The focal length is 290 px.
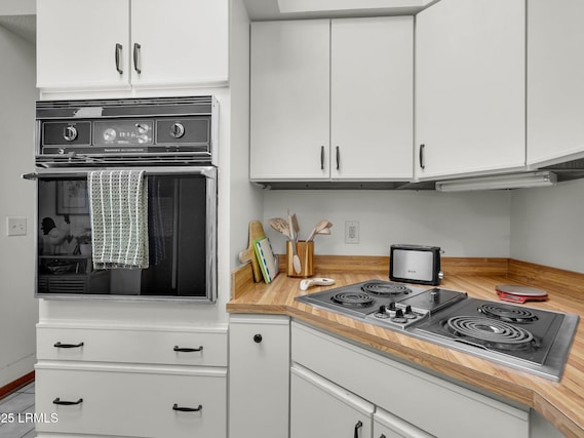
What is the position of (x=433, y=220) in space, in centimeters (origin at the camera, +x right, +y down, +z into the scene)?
(86, 1, 173)

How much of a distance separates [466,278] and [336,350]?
1.05m

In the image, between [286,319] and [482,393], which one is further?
[286,319]

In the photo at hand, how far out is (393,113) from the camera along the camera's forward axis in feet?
4.74

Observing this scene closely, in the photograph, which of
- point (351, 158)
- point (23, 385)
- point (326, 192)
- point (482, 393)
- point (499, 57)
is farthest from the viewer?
point (23, 385)

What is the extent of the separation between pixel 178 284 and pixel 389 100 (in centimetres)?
131

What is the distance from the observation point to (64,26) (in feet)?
4.23

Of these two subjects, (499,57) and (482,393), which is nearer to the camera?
(482,393)

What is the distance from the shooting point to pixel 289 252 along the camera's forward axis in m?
1.63

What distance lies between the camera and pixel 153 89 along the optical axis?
129 centimetres

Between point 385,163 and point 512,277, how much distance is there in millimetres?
991

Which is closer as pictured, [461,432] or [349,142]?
[461,432]

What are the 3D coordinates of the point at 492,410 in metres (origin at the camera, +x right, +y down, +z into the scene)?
(0.46, 0.44, 0.65)

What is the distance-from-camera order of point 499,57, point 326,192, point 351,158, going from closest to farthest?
1. point 499,57
2. point 351,158
3. point 326,192

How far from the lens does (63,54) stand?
1.29 meters

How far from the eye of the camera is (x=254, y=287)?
4.69ft

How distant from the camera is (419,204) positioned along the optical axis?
68.8 inches

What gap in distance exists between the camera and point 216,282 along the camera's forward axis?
4.00 feet

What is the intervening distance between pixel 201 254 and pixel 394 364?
2.68 ft

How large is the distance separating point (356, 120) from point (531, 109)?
0.71 metres

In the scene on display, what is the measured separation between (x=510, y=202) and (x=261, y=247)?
146cm

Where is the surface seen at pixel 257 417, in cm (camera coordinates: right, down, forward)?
(-14, 80, 118)

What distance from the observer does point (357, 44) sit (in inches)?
57.6
